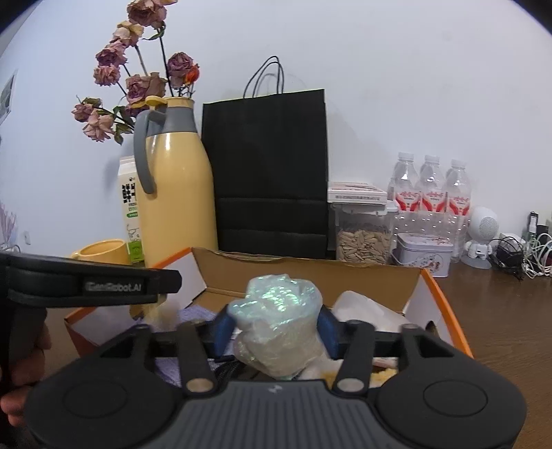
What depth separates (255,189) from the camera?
1.551 ft

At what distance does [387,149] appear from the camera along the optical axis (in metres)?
0.489

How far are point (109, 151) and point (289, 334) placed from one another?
841mm

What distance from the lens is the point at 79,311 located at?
186 mm

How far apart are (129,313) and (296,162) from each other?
35.3 centimetres

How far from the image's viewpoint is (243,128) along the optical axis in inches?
17.61

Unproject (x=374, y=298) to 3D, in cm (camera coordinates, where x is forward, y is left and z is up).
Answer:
(30.9, -12.6, -6.2)

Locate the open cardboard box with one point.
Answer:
(311, 273)

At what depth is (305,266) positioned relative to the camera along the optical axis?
1.063ft

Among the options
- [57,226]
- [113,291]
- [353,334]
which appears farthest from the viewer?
[57,226]

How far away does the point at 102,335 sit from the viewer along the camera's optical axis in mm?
203

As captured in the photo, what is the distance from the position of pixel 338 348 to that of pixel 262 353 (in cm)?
4.1

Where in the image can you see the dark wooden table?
(500,311)

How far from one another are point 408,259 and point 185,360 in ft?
1.426

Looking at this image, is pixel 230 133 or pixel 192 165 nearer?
pixel 192 165

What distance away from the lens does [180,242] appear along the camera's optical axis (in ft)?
1.244

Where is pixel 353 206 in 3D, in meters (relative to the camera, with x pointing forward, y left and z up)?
(0.403, -0.126, 0.072)

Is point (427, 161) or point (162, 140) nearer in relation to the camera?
point (162, 140)

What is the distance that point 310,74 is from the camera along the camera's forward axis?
1.548 ft
